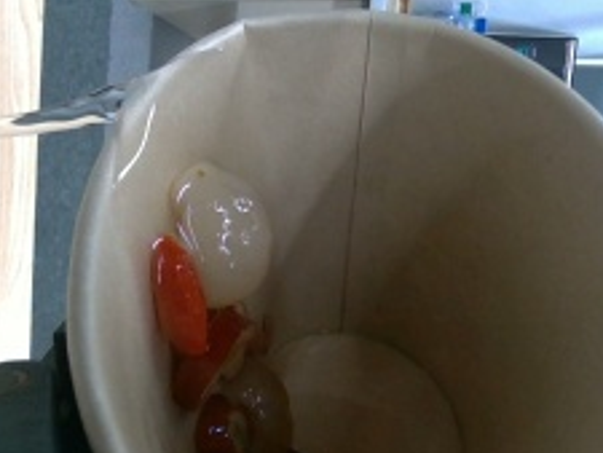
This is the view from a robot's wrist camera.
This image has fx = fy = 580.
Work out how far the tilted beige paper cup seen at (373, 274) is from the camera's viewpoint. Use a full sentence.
In this image, the depth of the tilted beige paper cup seen at (373, 274) is roughly 0.16 m.

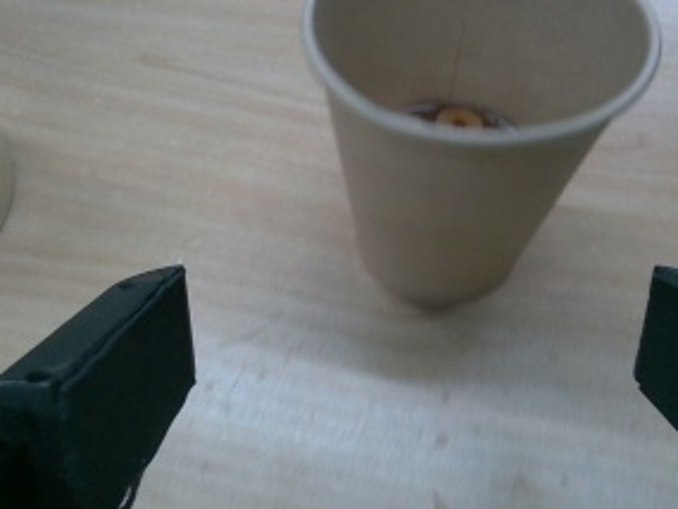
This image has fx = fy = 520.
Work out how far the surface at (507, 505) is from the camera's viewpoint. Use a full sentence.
In this image, the depth of the surface at (507, 505) is roughly 0.13 m.

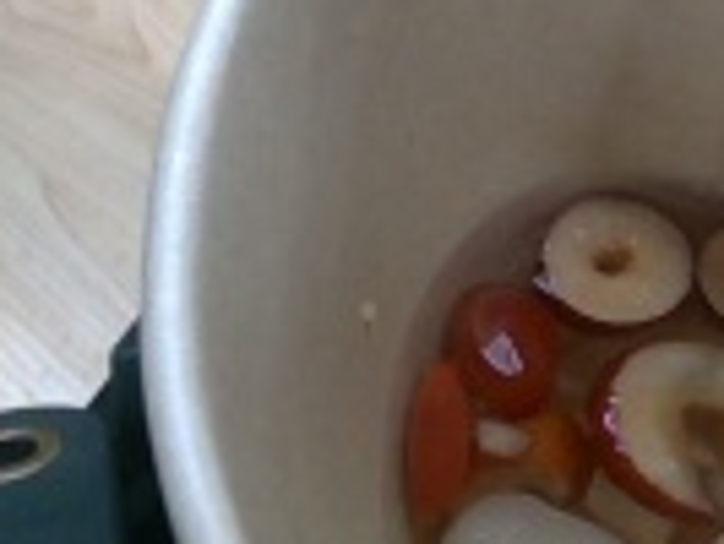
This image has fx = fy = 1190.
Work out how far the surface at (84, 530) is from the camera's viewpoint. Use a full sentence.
In this image, the depth of the surface at (84, 530) is roughly 0.07 m.

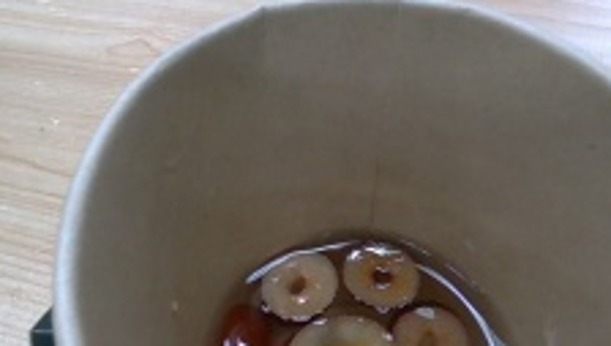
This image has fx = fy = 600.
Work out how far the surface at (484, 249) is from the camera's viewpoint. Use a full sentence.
In this image, the depth of the surface at (484, 249) is roughly 0.12 m.

